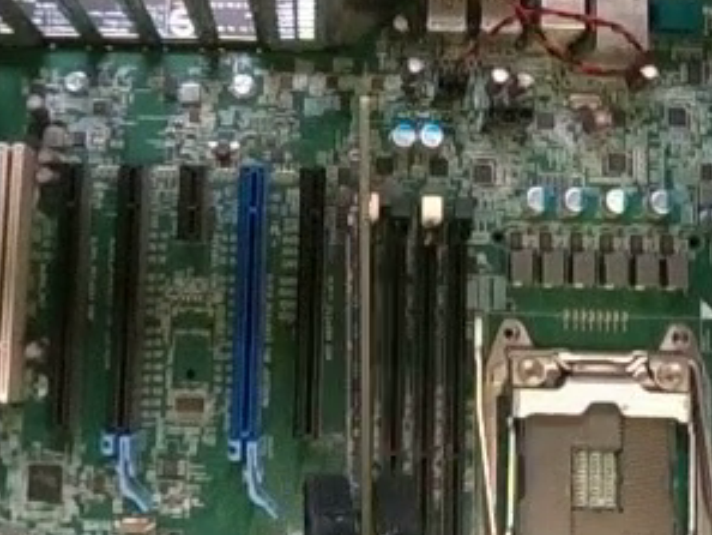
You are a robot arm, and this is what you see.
The z-distance from the camera to point (x=626, y=389) is 31.5 cm.
The scene depth at point (x=180, y=205) is 31.2 cm.
The z-distance from the camera to point (x=221, y=529) is 31.2 cm.
As far as I can tell, point (x=461, y=193) is 32.6 cm from the camera.
Point (x=274, y=209) has a depth from the camera of 32.2 cm.
The estimated depth of point (x=286, y=387) from the camera is 31.7 cm.
